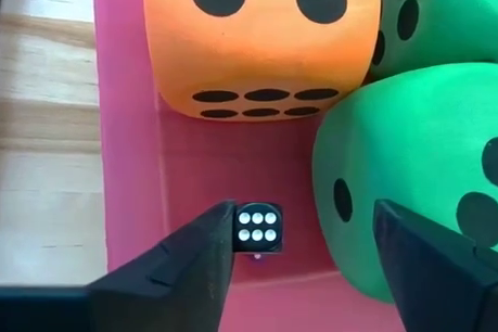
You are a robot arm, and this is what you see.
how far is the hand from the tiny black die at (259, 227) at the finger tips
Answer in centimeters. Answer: around 1.8 cm
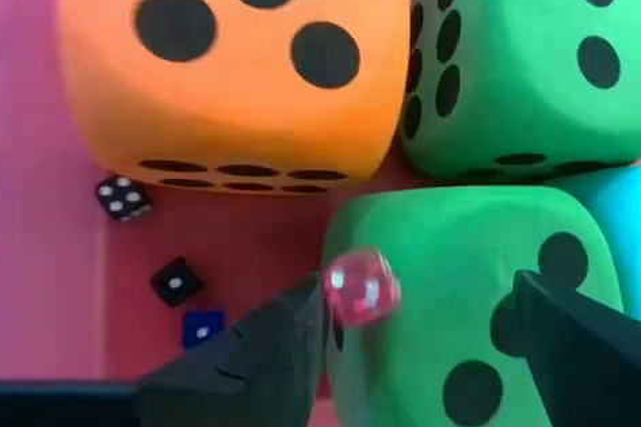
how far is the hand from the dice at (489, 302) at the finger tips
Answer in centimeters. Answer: around 1.8 cm
